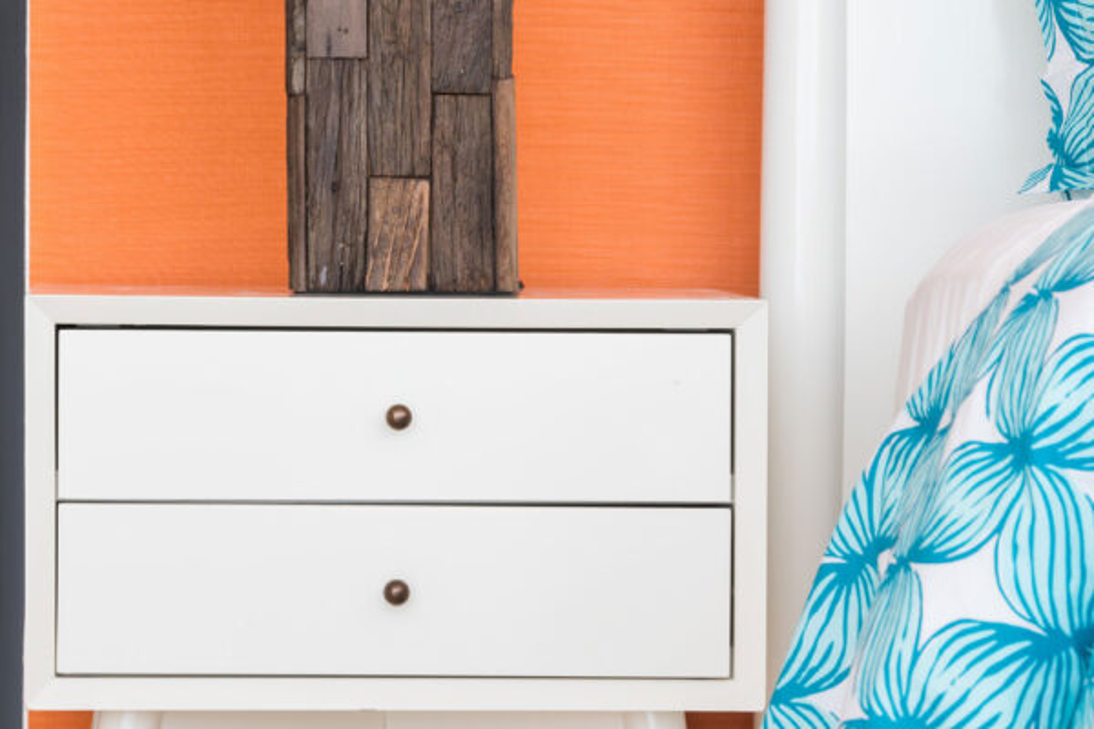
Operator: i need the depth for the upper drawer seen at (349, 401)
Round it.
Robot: Roughly 1.2 m
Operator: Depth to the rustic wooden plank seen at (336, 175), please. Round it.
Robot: Roughly 1.3 m
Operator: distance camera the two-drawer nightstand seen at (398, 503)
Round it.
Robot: Roughly 1.2 m
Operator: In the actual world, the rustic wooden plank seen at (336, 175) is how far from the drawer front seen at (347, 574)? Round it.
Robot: Roughly 0.3 m
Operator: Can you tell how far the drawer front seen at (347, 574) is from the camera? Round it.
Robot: Roughly 1.2 m
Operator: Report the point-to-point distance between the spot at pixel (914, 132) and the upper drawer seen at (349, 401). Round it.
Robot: Roughly 0.5 m
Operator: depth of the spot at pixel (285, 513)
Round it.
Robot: Roughly 1.2 m
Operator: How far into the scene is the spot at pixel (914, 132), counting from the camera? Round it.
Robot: Roughly 1.5 m
